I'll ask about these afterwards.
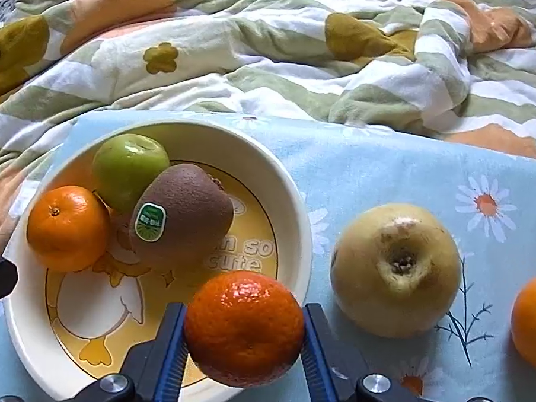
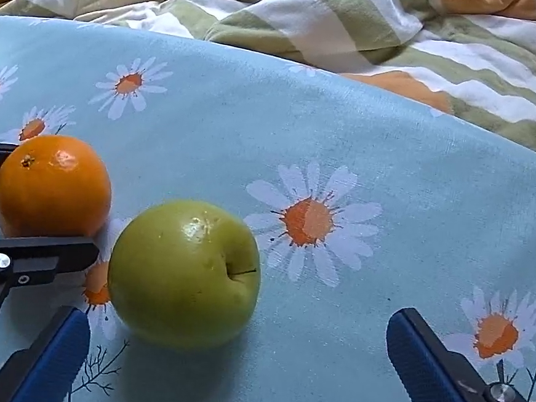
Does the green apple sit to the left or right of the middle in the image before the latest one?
left
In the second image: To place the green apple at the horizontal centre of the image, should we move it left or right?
right
